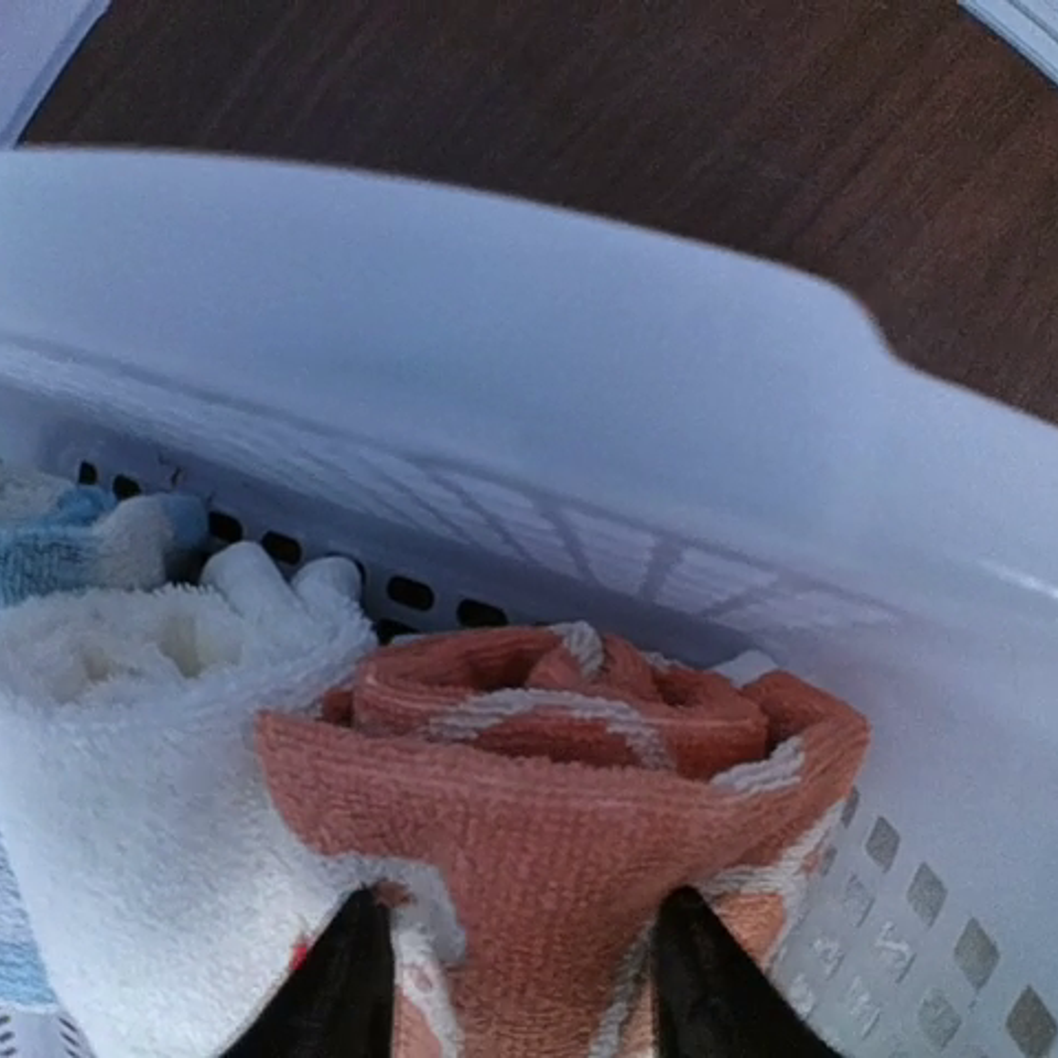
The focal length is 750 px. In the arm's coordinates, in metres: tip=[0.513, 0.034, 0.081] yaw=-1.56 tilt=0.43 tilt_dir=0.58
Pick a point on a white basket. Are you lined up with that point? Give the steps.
White basket: at (547, 413)
Spot straight below the gripper: (523, 924)
Error right in the picture ~ 0.013 m
Error up in the picture ~ 0.063 m
Picture right, in the arm's axes = (cos(yaw), sin(yaw)) = (cos(-1.56), sin(-1.56)) = (0.011, -1.000)
Picture up, in the arm's axes = (-sin(yaw), cos(yaw)) = (1.000, 0.011)
Move = error right * picture right + error up * picture up = 0.013 * (0.011, -1.000) + 0.063 * (1.000, 0.011) = (0.063, -0.012) m
Target = tip + move = (0.513, 0.034) + (0.063, -0.012) = (0.576, 0.022) m
Length of the move = sqrt(0.063**2 + (-0.012)**2) = 0.064 m
Lined up (within 0.02 m)? 0.064 >= 0.02, so no
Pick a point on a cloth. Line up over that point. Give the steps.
Cloth: at (576, 776)
Spot straight below the gripper: (523, 924)
Error right in the picture ~ 0.009 m
Error up in the picture ~ 0.029 m
Picture right, in the arm's axes = (cos(yaw), sin(yaw)) = (cos(-1.56), sin(-1.56)) = (0.011, -1.000)
Picture up, in the arm's axes = (-sin(yaw), cos(yaw)) = (1.000, 0.011)
Move = error right * picture right + error up * picture up = 0.009 * (0.011, -1.000) + 0.029 * (1.000, 0.011) = (0.029, -0.009) m
Target = tip + move = (0.513, 0.034) + (0.029, -0.009) = (0.542, 0.025) m
Length of the move = sqrt(0.029**2 + (-0.009)**2) = 0.030 m
Lined up before moving (within 0.02 m)? 0.030 >= 0.02, so no
